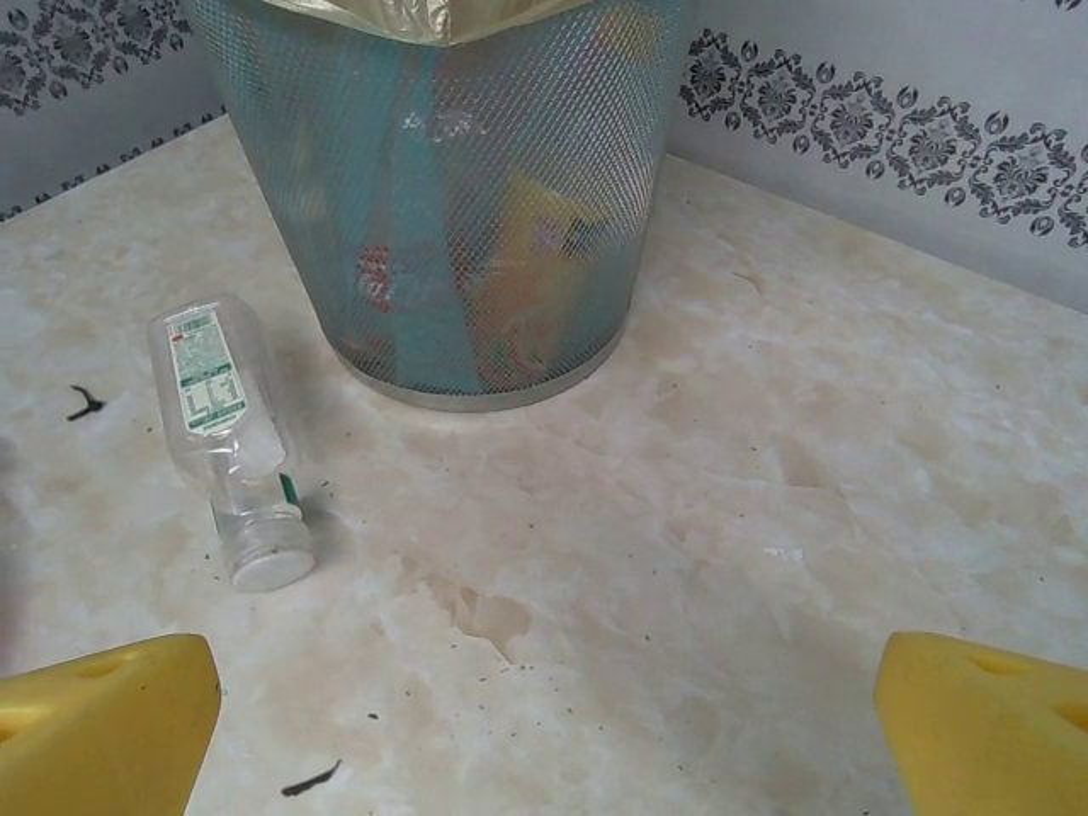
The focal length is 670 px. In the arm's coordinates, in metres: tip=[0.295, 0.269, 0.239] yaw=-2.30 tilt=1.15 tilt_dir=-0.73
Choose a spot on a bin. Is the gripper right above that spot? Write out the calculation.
Bin: at (459, 204)
Where the gripper would land: below the image
Gap right in the image ≈ -0.035 m
Gap up in the image ≈ 0.218 m
Image right, in the arm's axes = (cos(yaw), sin(yaw)) = (cos(-2.30), sin(-2.30)) = (-0.666, -0.746)
Image up, in the arm's axes = (-sin(yaw), cos(yaw)) = (0.746, -0.666)
Move = gap right × image right + gap up × image up = -0.035 × (-0.666, -0.746) + 0.218 × (0.746, -0.666) = (0.186, -0.119) m
New position = tip + move = (0.295, 0.269) + (0.186, -0.119) = (0.481, 0.150) m
Length of the move = √(0.186² + (-0.119)²) = 0.221 m
Lined up (within 0.02 m)? 0.221 ≥ 0.02, so no
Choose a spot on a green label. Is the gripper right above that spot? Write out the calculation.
Green label: at (208, 369)
Where the gripper would land: below the image
Gap right in the image ≈ -0.175 m
Gap up in the image ≈ 0.210 m
Image right, in the arm's axes = (cos(yaw), sin(yaw)) = (cos(-2.30), sin(-2.30)) = (-0.666, -0.746)
Image up, in the arm's axes = (-sin(yaw), cos(yaw)) = (0.746, -0.666)
Move = gap right × image right + gap up × image up = -0.175 × (-0.666, -0.746) + 0.210 × (0.746, -0.666) = (0.273, -0.009) m
New position = tip + move = (0.295, 0.269) + (0.273, -0.009) = (0.568, 0.260) m
Length of the move = √(0.273² + (-0.009)²) = 0.273 m
Lined up (within 0.02 m)? 0.273 ≥ 0.02, so no
